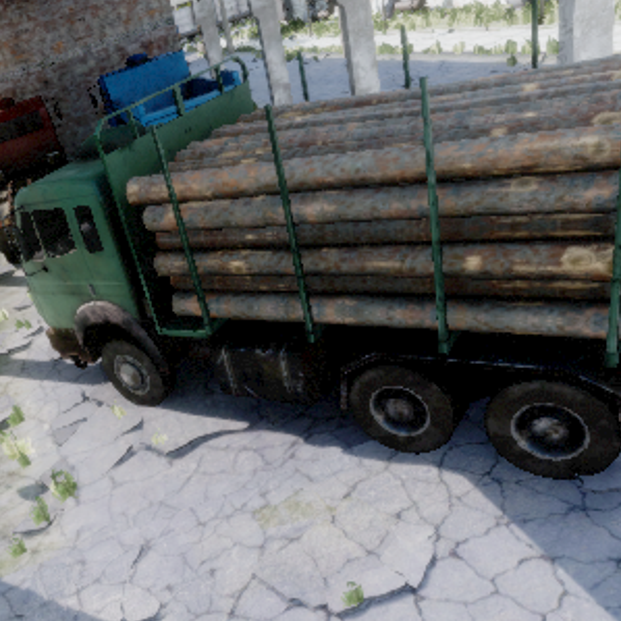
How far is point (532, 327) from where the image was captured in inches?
263

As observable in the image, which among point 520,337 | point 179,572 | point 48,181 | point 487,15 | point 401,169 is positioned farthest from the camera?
point 487,15

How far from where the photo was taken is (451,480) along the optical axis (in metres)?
7.82

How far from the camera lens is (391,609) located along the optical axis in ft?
20.6

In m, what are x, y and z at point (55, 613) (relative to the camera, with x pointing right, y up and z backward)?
(-2.82, -3.38, -6.63)

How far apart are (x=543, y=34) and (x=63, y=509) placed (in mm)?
28862

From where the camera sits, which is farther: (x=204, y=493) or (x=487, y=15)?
(x=487, y=15)

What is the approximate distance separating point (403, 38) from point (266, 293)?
371 centimetres

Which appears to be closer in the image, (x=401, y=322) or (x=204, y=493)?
(x=401, y=322)

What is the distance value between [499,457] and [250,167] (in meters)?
4.31

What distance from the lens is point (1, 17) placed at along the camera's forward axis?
2518 cm

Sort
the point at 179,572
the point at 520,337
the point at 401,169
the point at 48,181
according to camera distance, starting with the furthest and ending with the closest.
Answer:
the point at 48,181, the point at 520,337, the point at 179,572, the point at 401,169

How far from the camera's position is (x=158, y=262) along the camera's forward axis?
8423mm

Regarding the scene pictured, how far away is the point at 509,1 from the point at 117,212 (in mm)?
34906

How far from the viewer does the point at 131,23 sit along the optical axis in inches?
1071

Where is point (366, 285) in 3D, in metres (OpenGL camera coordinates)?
(0.53, 0.22, -7.48)

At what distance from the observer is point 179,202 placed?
7.91 metres

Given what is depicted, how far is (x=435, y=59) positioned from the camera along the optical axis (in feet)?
106

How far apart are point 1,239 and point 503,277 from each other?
52.7 ft

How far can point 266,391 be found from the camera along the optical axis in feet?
28.4

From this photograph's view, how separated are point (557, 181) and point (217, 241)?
3.60 metres

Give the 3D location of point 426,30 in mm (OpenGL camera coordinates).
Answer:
(5474, 14264, -39698)

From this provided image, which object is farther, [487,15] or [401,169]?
[487,15]
